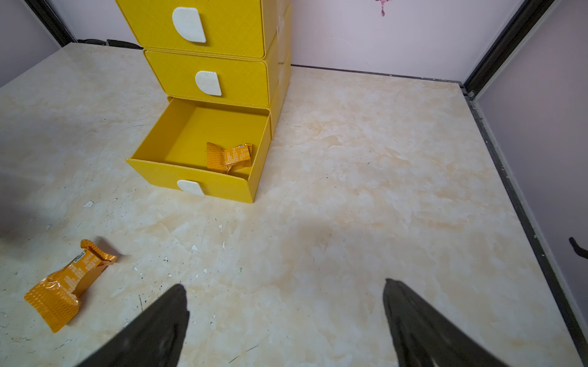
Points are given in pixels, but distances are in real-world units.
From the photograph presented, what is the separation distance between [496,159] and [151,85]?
77.7 cm

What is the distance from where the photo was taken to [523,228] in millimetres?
319

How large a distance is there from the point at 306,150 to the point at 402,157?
18.1 cm

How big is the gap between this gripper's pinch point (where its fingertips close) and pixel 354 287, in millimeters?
214

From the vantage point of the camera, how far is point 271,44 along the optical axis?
0.949 ft

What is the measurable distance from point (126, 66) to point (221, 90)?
1.398 feet

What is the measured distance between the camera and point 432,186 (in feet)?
1.161

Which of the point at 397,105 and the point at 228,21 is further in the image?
the point at 397,105

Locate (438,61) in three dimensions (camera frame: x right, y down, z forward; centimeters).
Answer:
(38.8, -27.4, 52.5)

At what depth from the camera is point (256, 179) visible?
33.0cm

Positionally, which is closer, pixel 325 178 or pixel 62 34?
pixel 325 178

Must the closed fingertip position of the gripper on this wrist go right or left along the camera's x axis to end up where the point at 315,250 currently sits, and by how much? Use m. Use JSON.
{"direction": "right", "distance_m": 0.041}

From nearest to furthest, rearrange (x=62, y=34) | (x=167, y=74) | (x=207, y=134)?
(x=167, y=74), (x=207, y=134), (x=62, y=34)

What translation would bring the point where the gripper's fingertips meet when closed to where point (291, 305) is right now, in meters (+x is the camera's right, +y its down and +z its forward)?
(0.005, 0.101, 0.164)

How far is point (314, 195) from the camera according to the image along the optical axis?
34.3 cm

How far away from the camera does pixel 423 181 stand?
359 mm

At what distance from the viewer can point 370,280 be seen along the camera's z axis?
27.5cm

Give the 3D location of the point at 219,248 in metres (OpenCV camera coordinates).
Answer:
(-0.096, 0.097, 0.296)

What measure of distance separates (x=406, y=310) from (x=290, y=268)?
21.4 centimetres

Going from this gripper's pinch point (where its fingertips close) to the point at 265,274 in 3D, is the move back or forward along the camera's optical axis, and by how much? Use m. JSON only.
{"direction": "forward", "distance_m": 0.182}

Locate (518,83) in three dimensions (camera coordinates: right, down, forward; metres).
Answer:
(0.496, -0.184, 0.439)

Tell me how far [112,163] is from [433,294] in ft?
1.795

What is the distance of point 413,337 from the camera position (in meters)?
0.082

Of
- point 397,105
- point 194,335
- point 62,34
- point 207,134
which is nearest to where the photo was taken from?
point 194,335

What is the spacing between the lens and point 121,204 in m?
0.334

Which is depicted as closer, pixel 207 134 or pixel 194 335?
pixel 194 335

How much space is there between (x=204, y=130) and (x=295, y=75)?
264mm
